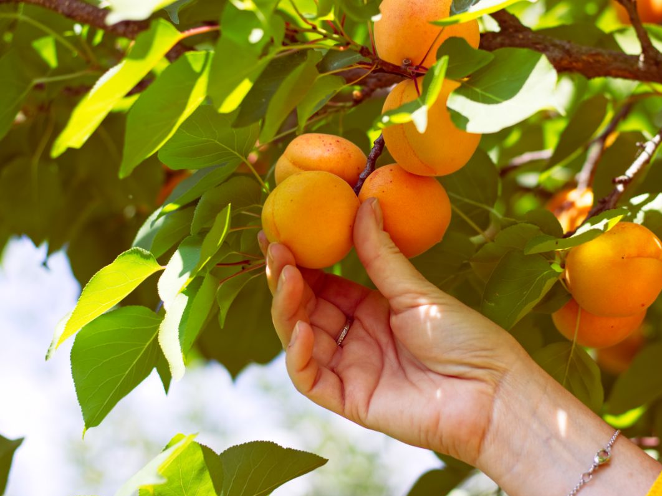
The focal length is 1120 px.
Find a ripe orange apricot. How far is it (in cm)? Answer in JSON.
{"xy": [618, 271], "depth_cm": 59.7}
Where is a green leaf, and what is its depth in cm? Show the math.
Location: (116, 85)
Edges: (52, 154), (171, 25)
Apparent size = √((171 − 52)² + (154 − 25)²) = 176 px
True size ≈ 7.7 cm
Depth = focal length × true size / apparent size = 1120 × 7.7 / 176 = 49.0 cm
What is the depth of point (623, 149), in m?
0.784
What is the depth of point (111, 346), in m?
0.611
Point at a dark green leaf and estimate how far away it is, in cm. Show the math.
Location: (164, 107)
Edges: (119, 176), (206, 52)
Apparent size = √((206 − 119)² + (176 − 52)²) = 151 px
True size ≈ 6.7 cm
Depth = focal length × true size / apparent size = 1120 × 6.7 / 151 = 49.7 cm
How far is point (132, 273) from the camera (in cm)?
60.0
